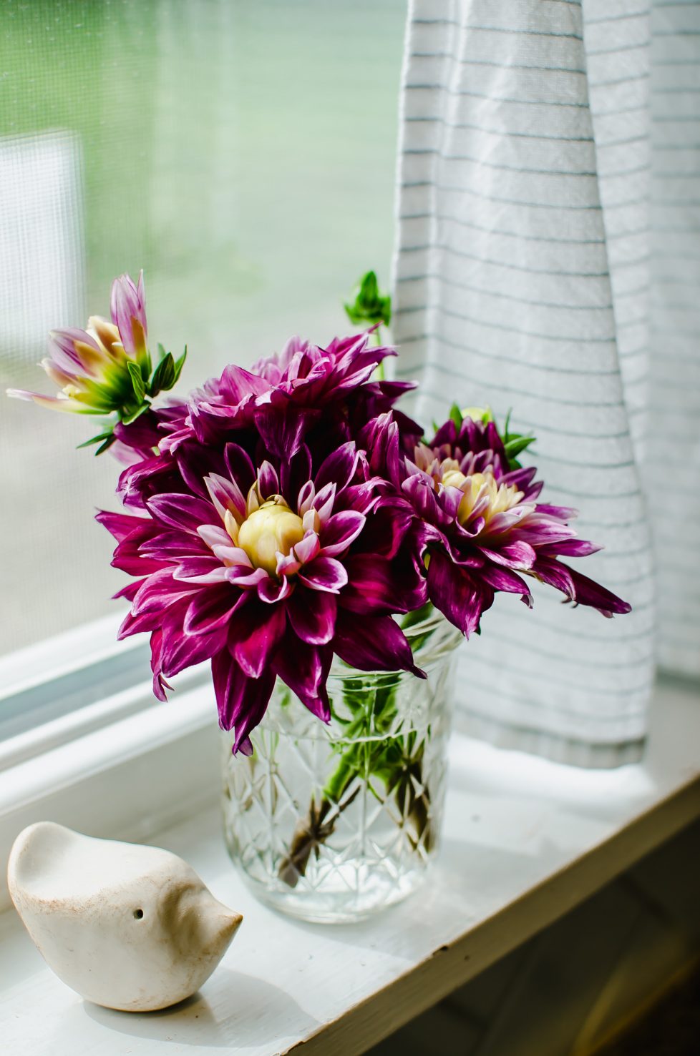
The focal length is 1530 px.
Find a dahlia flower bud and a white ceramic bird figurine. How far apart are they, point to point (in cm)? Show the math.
Dahlia flower bud: pixel (131, 319), depth ≈ 48.3 cm
White ceramic bird figurine: pixel (117, 916), depth ≈ 49.8 cm
Gap in the image plane ≈ 19.3 cm
Depth gap = 49.8 - 48.3 = 1.5 cm
Straight-line distance = sqrt(gap in the image plane^2 + depth gap^2) = sqrt(19.3^2 + 1.5^2) = 19.4 cm
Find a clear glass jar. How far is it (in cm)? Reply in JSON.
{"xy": [345, 788], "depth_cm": 54.3}
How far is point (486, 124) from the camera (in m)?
0.558
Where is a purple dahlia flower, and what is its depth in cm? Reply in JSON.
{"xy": [273, 579], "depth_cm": 44.6}
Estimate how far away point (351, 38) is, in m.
0.677
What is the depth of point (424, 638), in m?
0.526
